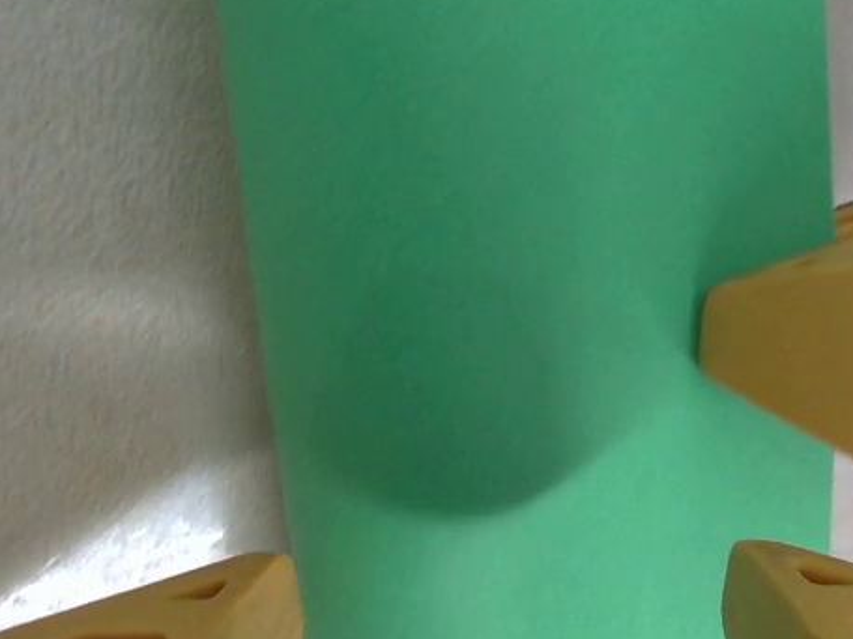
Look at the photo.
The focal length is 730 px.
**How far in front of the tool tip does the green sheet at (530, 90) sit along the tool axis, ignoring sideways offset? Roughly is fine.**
About 3 centimeters, forward only.

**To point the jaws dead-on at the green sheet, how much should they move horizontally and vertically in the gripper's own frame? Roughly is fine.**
Roughly 0 centimeters to the right and 6 centimeters up.

